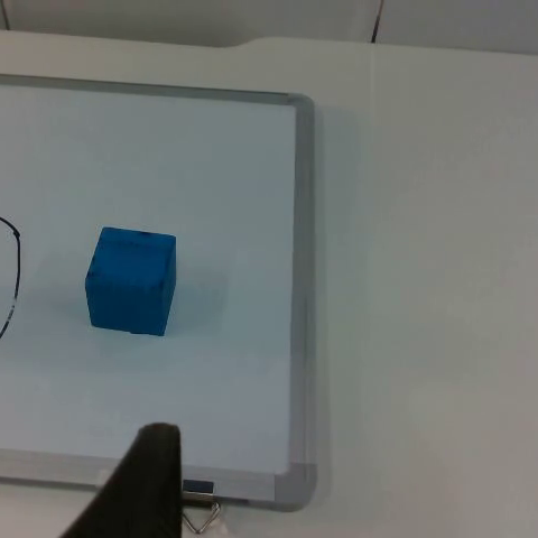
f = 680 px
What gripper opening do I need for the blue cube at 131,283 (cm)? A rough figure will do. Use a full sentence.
The estimated width of the blue cube at 131,283 is 6 centimetres.
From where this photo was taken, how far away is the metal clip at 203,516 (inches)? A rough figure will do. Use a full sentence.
The metal clip at 203,516 sits 15 inches from the camera.
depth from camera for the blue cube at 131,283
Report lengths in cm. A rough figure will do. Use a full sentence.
The camera is separated from the blue cube at 131,283 by 42 centimetres.
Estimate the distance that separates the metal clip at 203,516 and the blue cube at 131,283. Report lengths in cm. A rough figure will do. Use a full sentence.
distance from the metal clip at 203,516 to the blue cube at 131,283 is roughly 14 centimetres
